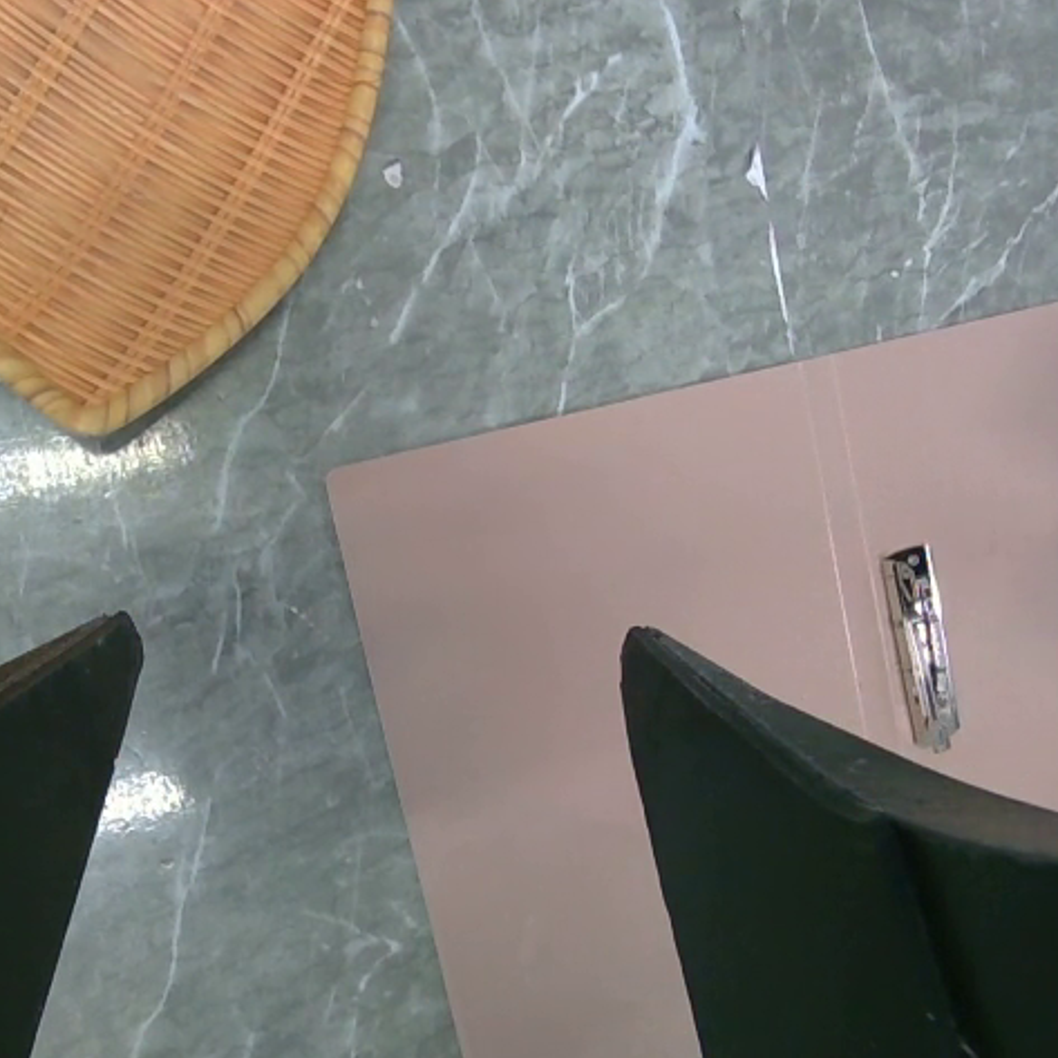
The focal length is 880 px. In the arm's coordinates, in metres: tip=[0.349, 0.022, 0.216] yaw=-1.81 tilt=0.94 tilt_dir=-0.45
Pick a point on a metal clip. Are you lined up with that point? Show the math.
Metal clip: at (915, 611)
Going straight down, the gripper lands at: (252, 595)
Error right in the image ≈ 0.331 m
Error up in the image ≈ -0.007 m
Image right, in the arm's axes = (cos(yaw), sin(yaw)) = (cos(-1.81), sin(-1.81)) = (-0.237, -0.972)
Image up, in the arm's axes = (-sin(yaw), cos(yaw)) = (0.972, -0.237)
Move = error right × image right + error up × image up = 0.331 × (-0.237, -0.972) + (-0.007) × (0.972, -0.237) = (-0.085, -0.320) m
New position = tip + move = (0.349, 0.022) + (-0.085, -0.320) = (0.264, -0.298) m
Length of the move = √((-0.085)² + (-0.320)²) = 0.331 m
Lined up (within 0.02 m)? 0.331 ≥ 0.02, so no
